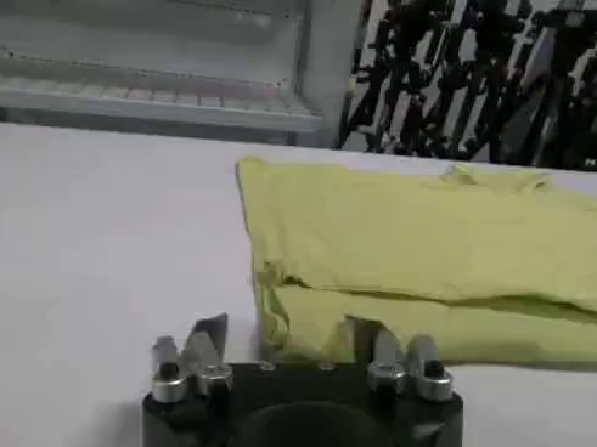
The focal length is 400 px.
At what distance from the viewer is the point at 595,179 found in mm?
670

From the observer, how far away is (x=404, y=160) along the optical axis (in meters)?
0.600

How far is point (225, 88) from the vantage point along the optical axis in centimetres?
118.3

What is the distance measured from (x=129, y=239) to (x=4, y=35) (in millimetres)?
1194

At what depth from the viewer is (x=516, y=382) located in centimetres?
25.3

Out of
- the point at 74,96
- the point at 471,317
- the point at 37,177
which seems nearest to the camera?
the point at 471,317

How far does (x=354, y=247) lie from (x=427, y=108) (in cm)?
94.4

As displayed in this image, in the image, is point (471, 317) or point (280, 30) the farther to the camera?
point (280, 30)

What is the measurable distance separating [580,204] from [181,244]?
496 millimetres

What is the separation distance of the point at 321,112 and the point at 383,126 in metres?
0.259

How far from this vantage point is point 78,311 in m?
0.229

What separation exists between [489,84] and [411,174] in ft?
3.236

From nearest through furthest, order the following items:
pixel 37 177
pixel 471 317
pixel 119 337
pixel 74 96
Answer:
1. pixel 119 337
2. pixel 471 317
3. pixel 37 177
4. pixel 74 96

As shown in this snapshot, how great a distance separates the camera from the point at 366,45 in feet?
4.239

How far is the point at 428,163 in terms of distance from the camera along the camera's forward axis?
60.6 cm

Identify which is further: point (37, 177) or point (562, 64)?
point (562, 64)

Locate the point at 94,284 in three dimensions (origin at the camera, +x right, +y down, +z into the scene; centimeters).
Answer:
(-13.4, 4.0, 25.2)

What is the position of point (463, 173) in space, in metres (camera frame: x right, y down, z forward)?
(0.217, -0.067, 0.550)

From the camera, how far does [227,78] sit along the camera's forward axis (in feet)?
4.219

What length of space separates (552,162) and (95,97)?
1.370m

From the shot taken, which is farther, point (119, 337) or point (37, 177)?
point (37, 177)

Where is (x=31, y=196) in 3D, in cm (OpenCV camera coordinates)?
(-23.7, -2.4, 33.5)

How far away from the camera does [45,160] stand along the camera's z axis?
15.80 inches
